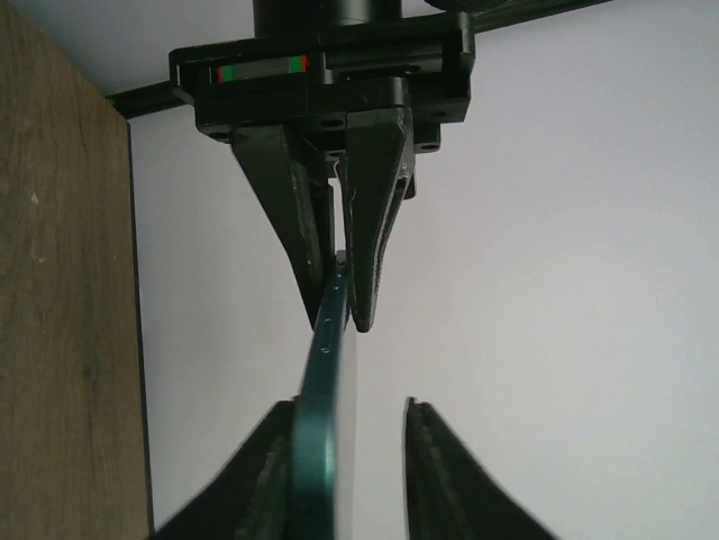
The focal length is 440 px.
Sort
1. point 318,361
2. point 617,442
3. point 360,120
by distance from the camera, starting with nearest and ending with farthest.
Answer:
1. point 318,361
2. point 360,120
3. point 617,442

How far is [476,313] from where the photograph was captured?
21.65 inches

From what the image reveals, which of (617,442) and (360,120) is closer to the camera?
(360,120)

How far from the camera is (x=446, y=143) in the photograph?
2.027 feet

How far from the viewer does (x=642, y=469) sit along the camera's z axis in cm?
48.0

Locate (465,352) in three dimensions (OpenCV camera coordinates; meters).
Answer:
(0.133, 0.102, 0.538)

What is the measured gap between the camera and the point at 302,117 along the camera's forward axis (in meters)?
0.141

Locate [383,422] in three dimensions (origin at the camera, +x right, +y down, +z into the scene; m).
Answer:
(0.032, 0.183, 0.527)

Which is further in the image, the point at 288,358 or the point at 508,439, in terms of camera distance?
the point at 288,358

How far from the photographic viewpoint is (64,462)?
388 mm

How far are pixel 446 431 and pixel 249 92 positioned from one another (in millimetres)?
118

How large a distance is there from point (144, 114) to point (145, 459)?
1.682 ft

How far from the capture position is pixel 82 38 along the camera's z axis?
0.583 meters

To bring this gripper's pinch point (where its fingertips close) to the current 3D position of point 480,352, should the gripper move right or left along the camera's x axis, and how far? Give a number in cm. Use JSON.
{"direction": "right", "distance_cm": 14.9}

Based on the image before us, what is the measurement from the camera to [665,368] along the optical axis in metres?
0.505

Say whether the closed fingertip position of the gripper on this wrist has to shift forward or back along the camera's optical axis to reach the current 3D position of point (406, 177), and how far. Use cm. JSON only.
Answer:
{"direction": "forward", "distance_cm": 8.0}

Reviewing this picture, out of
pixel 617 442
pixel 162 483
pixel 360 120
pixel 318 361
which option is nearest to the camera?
pixel 318 361

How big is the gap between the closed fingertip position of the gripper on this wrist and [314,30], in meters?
0.118

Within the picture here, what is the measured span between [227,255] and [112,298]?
154mm

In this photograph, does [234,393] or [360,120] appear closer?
[360,120]

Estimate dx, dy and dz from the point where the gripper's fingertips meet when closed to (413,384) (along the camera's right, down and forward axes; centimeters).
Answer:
(6.8, 10.5, 44.0)

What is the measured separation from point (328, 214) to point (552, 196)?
48.5cm

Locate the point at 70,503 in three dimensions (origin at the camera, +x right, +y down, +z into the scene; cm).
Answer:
(-25.4, 20.6, 38.4)

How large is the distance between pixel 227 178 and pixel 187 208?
74 mm

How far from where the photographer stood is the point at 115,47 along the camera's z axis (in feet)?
1.987

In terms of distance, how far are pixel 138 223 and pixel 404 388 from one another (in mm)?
448

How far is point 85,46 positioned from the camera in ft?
1.950
